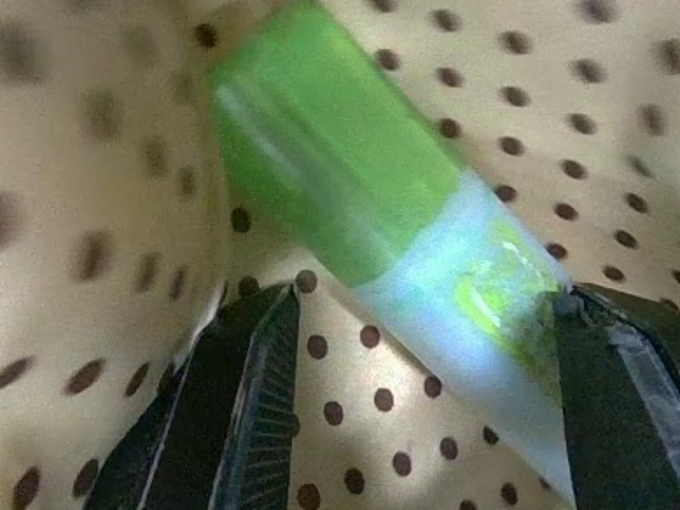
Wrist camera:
Question: Give me the depth of the surface at (579, 238). Give it in mm.
Answer: approx. 116mm

Question: Estimate depth: the surface at (591, 222). Give it in mm.
Answer: approx. 117mm

Question: Checking: how far is the surface at (589, 158) from my camera right now? Give it in mm.
Answer: approx. 111mm

Question: What's the as-the-crow-flies distance from the surface at (637, 28) to the surface at (589, 158)? Give it in mm.
Answer: approx. 30mm

Question: Who is nearer to the camera, the surface at (637, 28) or the surface at (399, 346)?
Answer: the surface at (637, 28)

Question: Tell me how far into the scene the surface at (582, 262) sits, measured from the camera. Give it in mm.
Answer: approx. 115mm

Question: What distance is the surface at (628, 226) from the camera at? Give it in mm.
Answer: approx. 115mm

